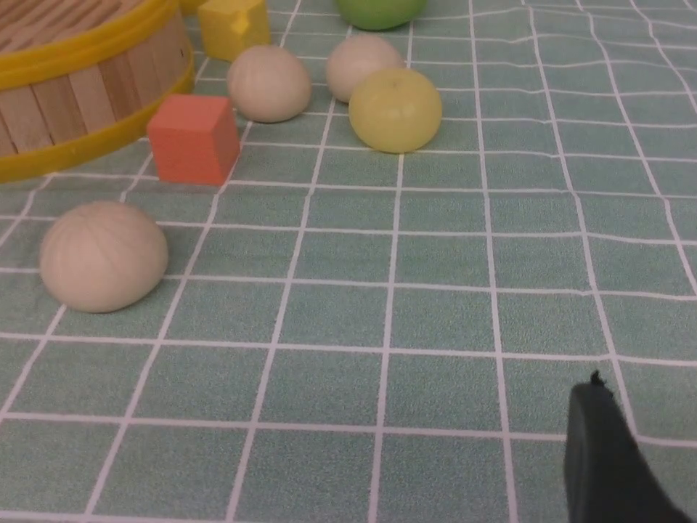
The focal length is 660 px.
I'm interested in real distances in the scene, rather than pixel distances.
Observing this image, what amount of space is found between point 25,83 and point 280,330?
7.61 inches

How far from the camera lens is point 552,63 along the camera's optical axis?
0.475 m

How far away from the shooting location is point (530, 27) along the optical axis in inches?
20.36

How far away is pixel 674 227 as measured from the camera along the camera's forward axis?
331mm

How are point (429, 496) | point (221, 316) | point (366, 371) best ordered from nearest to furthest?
1. point (429, 496)
2. point (366, 371)
3. point (221, 316)

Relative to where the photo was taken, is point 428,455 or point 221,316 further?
point 221,316

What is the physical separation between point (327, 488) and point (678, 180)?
0.872 feet

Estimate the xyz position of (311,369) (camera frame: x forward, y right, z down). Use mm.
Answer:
(276, -15, 45)

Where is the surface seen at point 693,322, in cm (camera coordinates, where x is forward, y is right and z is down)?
(28.3, 15.4, 2.7)

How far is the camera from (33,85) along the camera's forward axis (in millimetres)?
361

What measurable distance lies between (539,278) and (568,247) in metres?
0.030

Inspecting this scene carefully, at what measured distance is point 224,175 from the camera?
1.247 ft

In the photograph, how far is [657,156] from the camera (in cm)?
38.2

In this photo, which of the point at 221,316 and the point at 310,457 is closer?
the point at 310,457

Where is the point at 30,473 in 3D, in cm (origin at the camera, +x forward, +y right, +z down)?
(24.9, -11.4, 7.7)

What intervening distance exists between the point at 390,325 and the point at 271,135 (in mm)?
176

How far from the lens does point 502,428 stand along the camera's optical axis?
24.9cm

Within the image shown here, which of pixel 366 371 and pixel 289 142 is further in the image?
pixel 289 142

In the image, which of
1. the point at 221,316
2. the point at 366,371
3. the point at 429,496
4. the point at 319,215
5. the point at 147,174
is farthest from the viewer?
the point at 147,174

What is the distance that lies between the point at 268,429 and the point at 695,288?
0.205m

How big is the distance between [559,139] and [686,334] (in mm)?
165

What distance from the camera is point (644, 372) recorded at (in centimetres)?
26.4

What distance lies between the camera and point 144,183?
38.2 centimetres
